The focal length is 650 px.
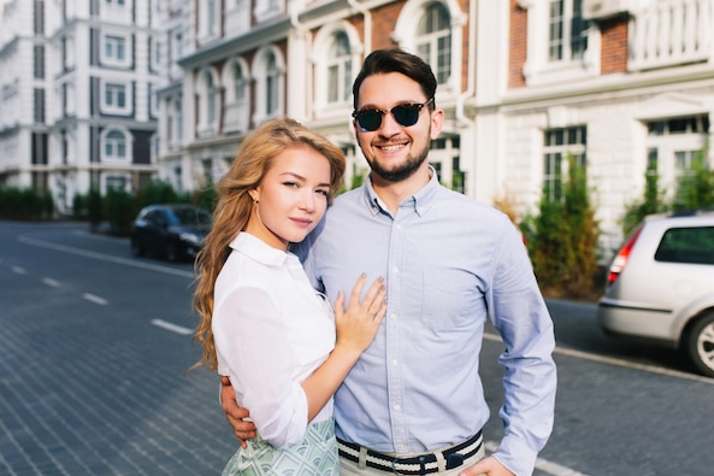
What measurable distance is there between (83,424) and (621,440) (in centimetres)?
409

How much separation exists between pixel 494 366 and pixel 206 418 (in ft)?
9.90

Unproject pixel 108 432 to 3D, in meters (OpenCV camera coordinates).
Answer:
(-1.89, 1.48, 4.95)

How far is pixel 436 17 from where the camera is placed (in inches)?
689

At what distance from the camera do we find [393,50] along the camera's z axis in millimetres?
1857

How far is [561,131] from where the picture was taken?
47.5ft

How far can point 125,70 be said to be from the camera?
2168 inches

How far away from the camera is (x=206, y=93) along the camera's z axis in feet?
93.5

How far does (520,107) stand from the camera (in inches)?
581

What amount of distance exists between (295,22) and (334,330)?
21.2 meters

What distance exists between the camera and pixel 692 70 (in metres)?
11.7

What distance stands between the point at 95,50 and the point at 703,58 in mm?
51533

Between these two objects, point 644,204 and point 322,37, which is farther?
point 322,37

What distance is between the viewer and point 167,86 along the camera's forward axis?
33.9 meters

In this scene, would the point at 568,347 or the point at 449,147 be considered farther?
the point at 449,147

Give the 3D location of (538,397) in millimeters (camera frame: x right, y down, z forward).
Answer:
(535, 468, 1909)

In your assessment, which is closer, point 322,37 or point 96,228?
point 322,37

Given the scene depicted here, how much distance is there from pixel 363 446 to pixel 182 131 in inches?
1313

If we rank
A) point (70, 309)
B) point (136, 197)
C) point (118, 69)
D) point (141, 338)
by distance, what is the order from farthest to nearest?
point (118, 69)
point (136, 197)
point (70, 309)
point (141, 338)

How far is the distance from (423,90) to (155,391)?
4.97 metres

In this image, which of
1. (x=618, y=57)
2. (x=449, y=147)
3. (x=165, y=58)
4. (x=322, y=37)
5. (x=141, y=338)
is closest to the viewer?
(x=141, y=338)

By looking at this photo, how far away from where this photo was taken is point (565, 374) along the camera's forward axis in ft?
21.3

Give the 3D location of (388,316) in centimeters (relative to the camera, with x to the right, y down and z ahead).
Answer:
(9, 22, 186)
